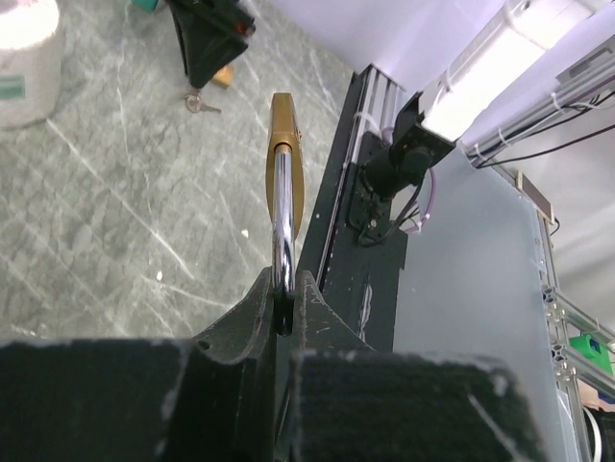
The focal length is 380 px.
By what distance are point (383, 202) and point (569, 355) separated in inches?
18.34

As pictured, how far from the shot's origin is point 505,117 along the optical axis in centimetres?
75.0

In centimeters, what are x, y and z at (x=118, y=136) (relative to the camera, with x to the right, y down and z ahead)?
(-19.2, -10.0, 38.3)

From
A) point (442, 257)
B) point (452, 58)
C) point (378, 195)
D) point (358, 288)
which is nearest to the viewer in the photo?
point (358, 288)

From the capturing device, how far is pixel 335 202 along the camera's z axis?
1.728 feet

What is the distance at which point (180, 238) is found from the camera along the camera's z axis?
37.6 cm

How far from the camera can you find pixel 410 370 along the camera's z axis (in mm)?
33

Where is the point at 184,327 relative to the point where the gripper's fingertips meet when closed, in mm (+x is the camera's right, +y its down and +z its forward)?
(-106, 69, 196)

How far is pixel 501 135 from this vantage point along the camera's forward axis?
75.1 cm

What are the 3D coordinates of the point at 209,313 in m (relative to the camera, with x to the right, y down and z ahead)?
(-0.094, 0.077, 0.363)

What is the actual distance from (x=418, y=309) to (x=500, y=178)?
49.8cm

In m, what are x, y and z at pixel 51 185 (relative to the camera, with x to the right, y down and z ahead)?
(-0.225, -0.043, 0.329)

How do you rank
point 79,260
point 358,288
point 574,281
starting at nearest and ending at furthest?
point 79,260 → point 358,288 → point 574,281

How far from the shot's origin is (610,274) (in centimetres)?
121.9

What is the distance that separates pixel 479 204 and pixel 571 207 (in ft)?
1.500

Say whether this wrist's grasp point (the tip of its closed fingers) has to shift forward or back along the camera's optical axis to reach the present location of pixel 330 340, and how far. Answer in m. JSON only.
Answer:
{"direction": "back", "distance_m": 0.069}

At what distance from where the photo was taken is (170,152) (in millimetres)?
409

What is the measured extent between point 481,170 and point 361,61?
35.1 cm

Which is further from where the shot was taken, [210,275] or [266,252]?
[266,252]

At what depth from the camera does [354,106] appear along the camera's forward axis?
64.6 cm

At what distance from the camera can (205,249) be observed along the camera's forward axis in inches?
15.24

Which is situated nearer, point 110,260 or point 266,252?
point 110,260

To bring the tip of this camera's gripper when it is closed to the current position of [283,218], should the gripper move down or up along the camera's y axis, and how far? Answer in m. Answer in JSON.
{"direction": "up", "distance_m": 0.023}

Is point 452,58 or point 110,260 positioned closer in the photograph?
point 110,260

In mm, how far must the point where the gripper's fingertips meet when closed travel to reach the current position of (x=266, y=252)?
280

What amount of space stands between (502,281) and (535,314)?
0.338 feet

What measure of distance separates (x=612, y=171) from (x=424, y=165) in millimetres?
733
